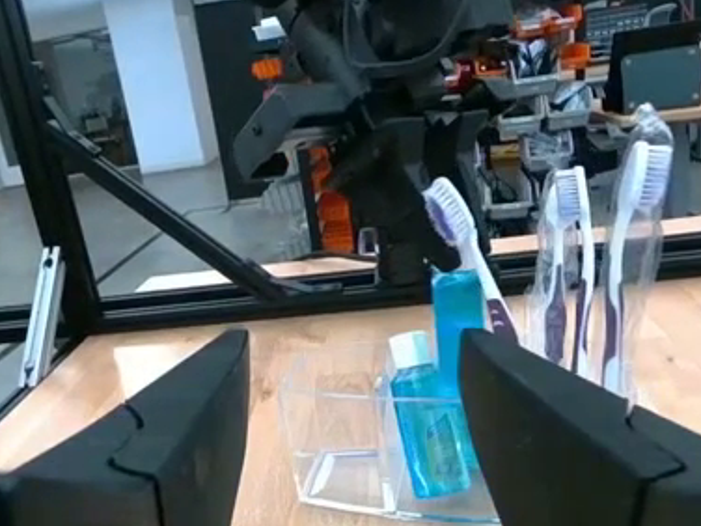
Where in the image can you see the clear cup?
(396, 442)

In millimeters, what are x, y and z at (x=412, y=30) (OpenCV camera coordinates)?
(30, -115, 296)

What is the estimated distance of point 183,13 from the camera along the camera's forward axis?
476.7cm

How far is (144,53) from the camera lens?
4.803m

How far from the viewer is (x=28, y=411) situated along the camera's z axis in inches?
19.84

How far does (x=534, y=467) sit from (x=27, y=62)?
2.072 feet

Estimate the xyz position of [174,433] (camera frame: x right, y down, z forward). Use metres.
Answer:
(-0.019, 0.019, 0.065)

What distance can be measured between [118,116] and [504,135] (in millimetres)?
3887

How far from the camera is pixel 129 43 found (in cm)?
476.4

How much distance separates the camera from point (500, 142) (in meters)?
2.235

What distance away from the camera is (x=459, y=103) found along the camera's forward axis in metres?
0.350

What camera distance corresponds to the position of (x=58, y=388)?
0.539 metres

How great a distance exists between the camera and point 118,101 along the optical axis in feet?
16.116

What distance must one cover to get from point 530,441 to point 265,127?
0.210 meters

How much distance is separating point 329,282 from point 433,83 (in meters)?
0.376

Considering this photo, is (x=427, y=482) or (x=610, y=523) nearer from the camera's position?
(x=610, y=523)

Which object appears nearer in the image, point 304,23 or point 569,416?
point 569,416

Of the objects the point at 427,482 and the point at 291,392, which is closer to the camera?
the point at 427,482
